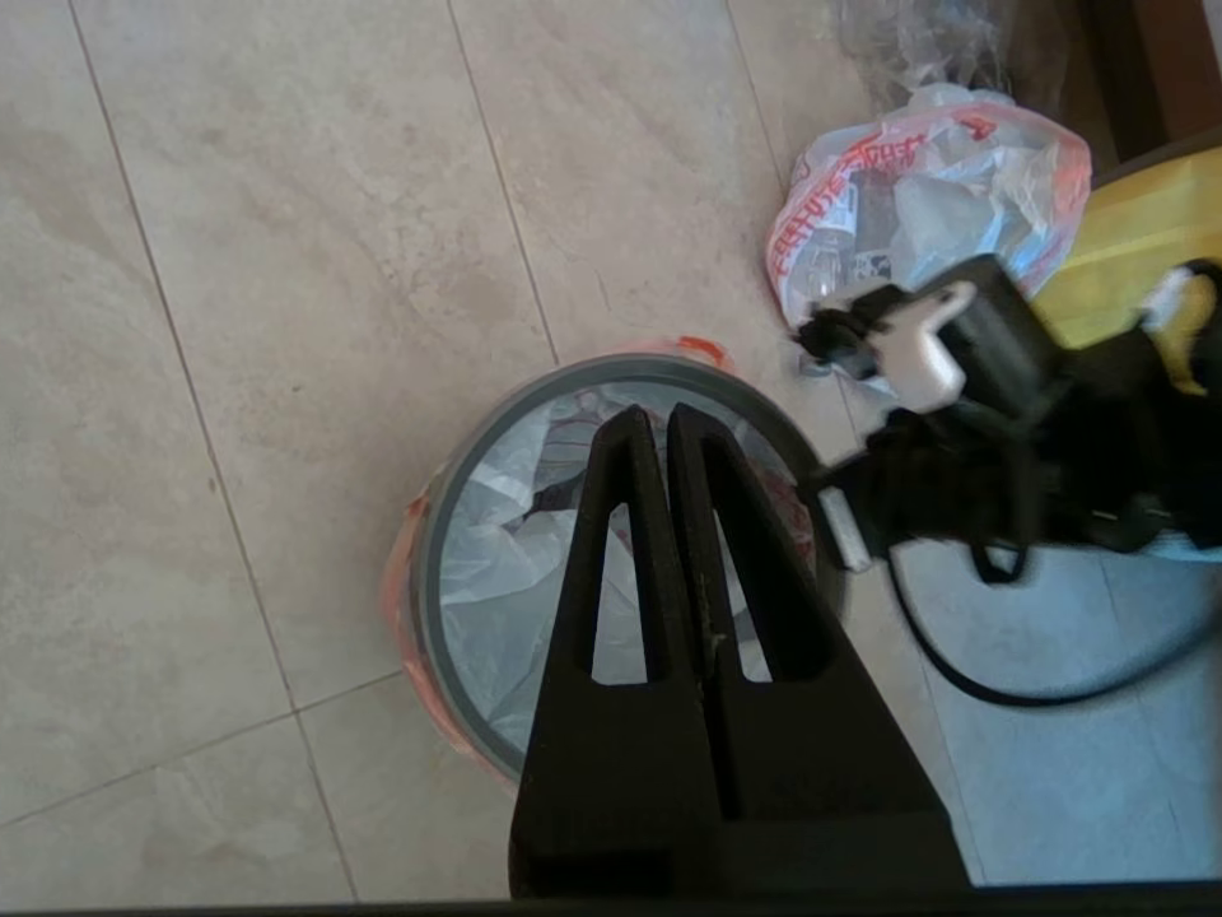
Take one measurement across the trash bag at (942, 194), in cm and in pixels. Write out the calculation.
Physical size ~ 26.1 cm
Endpoints: (776, 218), (1090, 173)
Size in pixels = sqrt((1090 - 776)**2 + (218 - 173)**2) = 317 px
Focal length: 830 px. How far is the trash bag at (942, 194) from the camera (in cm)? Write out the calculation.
Distance = focal length * physical size / size in pixels = 830 * 26.1 / 317 = 68.3 cm
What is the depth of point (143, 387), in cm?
64.4
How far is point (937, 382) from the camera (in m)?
0.294
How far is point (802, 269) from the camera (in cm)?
81.2
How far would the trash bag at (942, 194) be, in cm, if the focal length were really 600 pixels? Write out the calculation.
Distance = focal length * physical size / size in pixels = 600 * 26.1 / 317 = 49.4 cm
